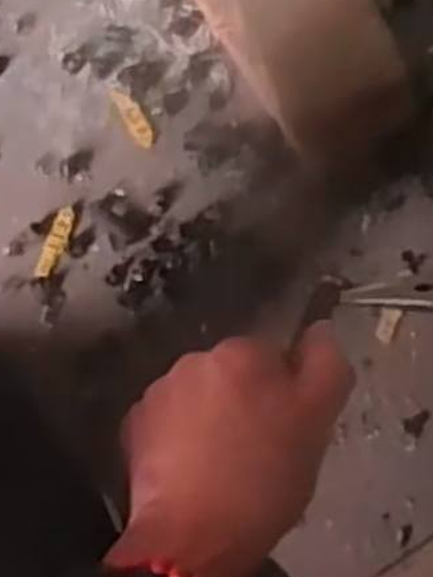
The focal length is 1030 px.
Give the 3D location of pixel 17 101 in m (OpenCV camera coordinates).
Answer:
(-0.163, -0.154, 0.858)

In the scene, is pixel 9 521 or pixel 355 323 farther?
pixel 355 323

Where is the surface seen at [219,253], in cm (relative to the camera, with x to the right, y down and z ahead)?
(0.3, -2.8, 82.2)

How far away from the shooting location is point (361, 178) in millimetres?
809

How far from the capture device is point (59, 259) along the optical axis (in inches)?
32.53

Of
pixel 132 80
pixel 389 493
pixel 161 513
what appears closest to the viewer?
pixel 161 513

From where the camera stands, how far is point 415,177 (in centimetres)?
82.5

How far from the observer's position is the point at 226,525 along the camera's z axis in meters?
0.371

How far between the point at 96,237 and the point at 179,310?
0.090 m

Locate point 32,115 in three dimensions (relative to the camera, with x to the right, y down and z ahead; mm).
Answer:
(-151, -143, 856)

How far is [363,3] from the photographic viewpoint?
0.763 meters

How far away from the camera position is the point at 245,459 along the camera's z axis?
0.384m

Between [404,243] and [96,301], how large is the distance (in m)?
0.250

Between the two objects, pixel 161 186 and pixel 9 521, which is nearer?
pixel 9 521

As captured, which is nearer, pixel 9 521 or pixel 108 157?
pixel 9 521

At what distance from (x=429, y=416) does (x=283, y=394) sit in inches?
16.00

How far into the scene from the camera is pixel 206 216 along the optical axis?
82.8 centimetres

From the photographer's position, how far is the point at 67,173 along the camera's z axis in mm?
843

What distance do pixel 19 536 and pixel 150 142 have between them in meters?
0.509

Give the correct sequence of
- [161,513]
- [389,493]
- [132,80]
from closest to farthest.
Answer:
[161,513] → [389,493] → [132,80]

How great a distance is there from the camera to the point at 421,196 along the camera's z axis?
32.40 inches

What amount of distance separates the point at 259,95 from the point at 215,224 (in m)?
0.115

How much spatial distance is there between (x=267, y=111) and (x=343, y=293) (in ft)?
1.357
